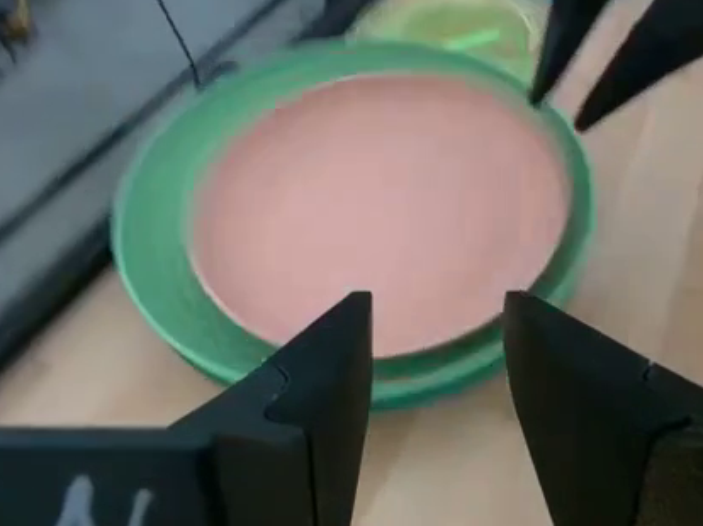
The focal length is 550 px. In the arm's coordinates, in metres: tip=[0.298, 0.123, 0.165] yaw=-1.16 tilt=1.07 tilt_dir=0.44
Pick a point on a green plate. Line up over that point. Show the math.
Green plate: at (155, 241)
Spot straight below the gripper: below the picture
Gap right in the picture ≈ -0.133 m
Gap up in the picture ≈ 0.119 m
Picture right, in the arm's axes = (cos(yaw), sin(yaw)) = (cos(-1.16), sin(-1.16)) = (0.399, -0.917)
Picture up, in the arm's axes = (-sin(yaw), cos(yaw)) = (0.917, 0.399)
Move = gap right × picture right + gap up × picture up = -0.133 × (0.399, -0.917) + 0.119 × (0.917, 0.399) = (0.056, 0.169) m
Target = tip + move = (0.298, 0.123) + (0.056, 0.169) = (0.354, 0.292) m
Length of the move = √(0.056² + 0.169²) = 0.178 m
Lined up already (within 0.02 m)? 0.178 ≥ 0.02, so no
